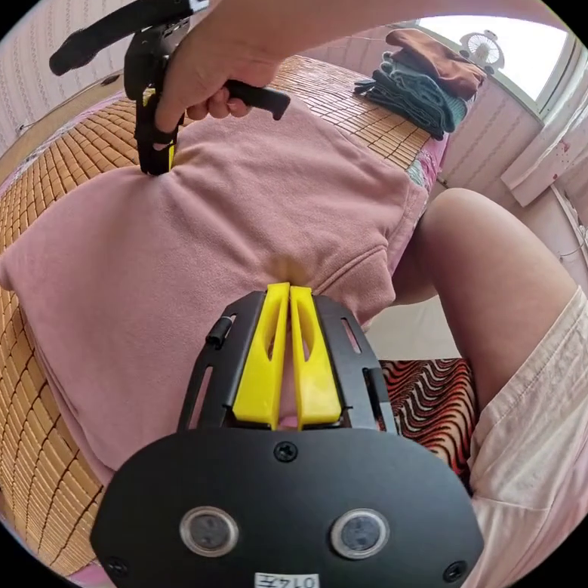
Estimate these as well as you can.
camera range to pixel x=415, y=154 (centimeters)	32.2
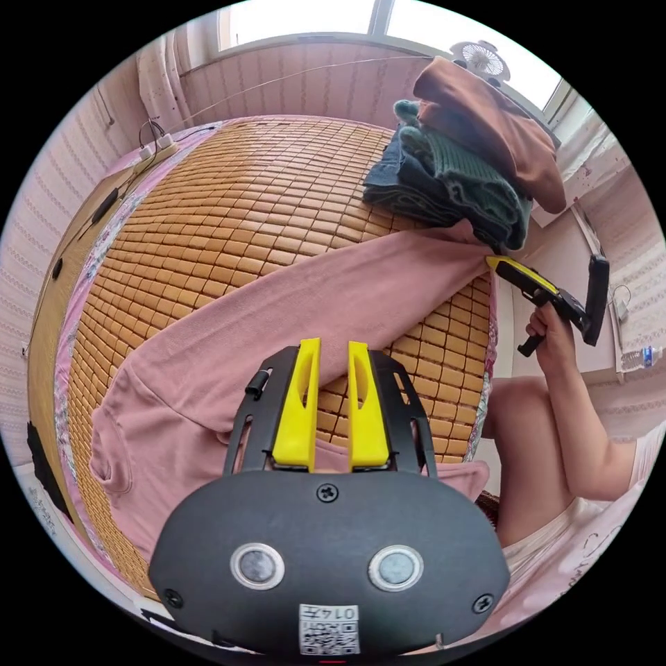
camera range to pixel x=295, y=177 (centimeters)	28.7
